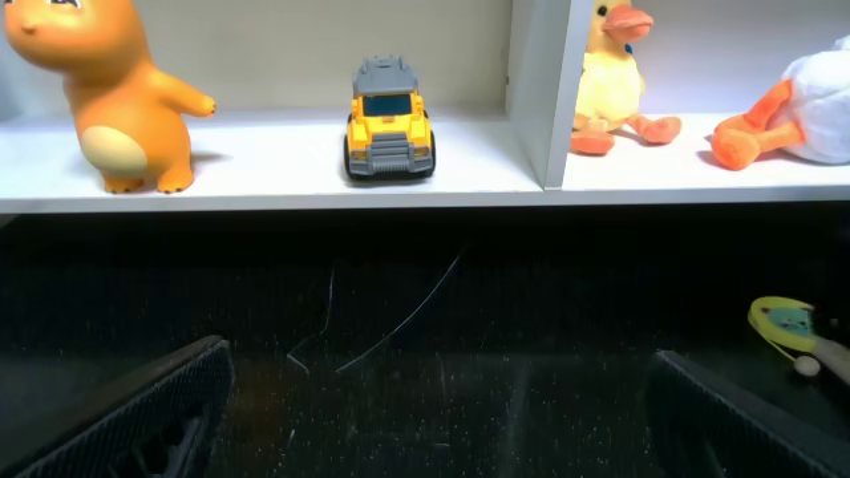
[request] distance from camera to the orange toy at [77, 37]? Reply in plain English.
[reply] Roughly 9.7 inches.
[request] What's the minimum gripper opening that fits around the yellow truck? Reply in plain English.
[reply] Around 2.1 inches across.
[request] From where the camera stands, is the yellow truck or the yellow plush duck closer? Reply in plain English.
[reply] It's the yellow truck.
